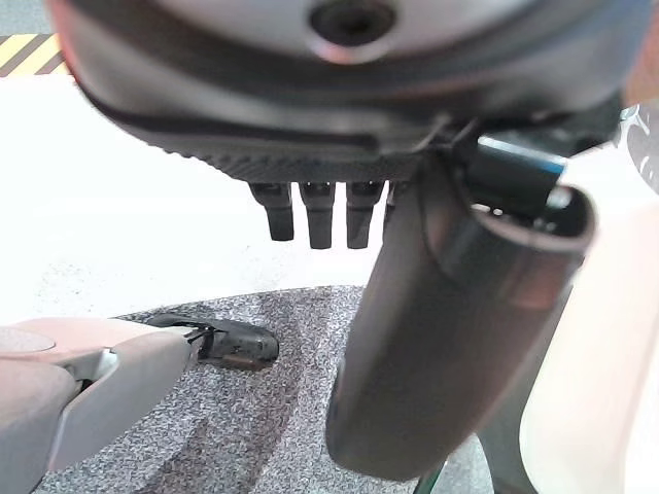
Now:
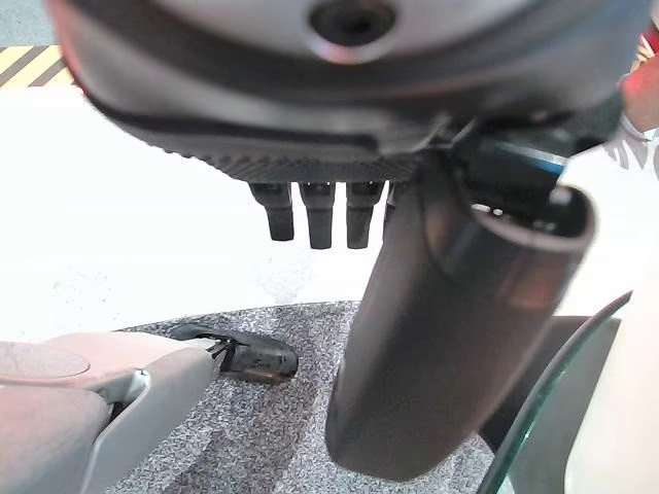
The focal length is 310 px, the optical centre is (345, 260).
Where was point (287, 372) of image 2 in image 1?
[268, 357]
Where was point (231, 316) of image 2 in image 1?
[209, 304]
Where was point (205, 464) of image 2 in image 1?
[188, 451]
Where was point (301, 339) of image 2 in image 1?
[281, 324]
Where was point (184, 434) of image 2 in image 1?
[166, 423]
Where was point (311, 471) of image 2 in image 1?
[295, 453]
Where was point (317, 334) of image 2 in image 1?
[298, 320]
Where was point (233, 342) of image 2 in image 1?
[211, 329]
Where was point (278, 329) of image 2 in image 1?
[258, 316]
